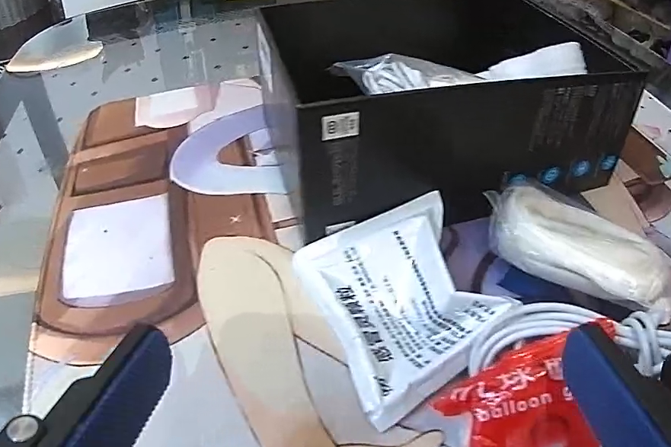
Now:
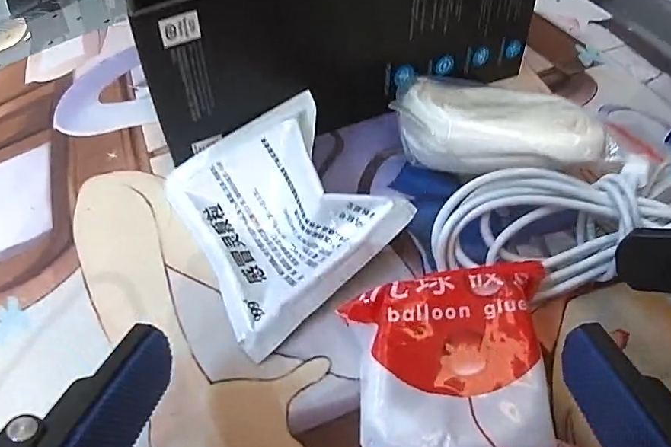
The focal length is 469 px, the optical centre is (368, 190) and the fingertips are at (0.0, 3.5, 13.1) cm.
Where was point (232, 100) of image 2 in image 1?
[369, 191]
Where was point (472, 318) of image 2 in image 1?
[553, 403]
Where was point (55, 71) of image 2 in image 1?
[166, 118]
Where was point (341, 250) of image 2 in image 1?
[464, 341]
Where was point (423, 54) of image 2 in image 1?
[535, 165]
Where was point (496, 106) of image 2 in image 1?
[589, 231]
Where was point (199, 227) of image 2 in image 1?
[330, 304]
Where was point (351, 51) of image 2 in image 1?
[477, 157]
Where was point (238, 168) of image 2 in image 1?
[370, 255]
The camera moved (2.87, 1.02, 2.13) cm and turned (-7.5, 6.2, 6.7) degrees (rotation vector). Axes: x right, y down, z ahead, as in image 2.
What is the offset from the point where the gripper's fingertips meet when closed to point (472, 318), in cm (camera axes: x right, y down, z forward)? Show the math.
In image 1: (553, 403)
Lens distortion: too large to triangulate
Depth by eye ≈ 11.2 cm
Right of the camera ≈ 2.6 cm
Down from the camera ≈ 3.2 cm
From the fingertips = (right, down, depth) − fingertips = (2.6, 3.2, 11.2) − (0.0, 3.5, 13.1) = (2.6, -0.3, -1.9) cm
Between the fingers? maybe
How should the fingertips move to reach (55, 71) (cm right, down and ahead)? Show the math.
In image 1: (166, 118)
Lens distortion: too large to triangulate
Depth by eye ≈ 23.6 cm
Right of the camera ≈ -19.4 cm
Down from the camera ≈ -7.4 cm
From the fingertips = (right, down, depth) − fingertips = (-19.4, -7.4, 23.6) − (0.0, 3.5, 13.1) = (-19.4, -10.9, 10.5) cm
Between the fingers? no
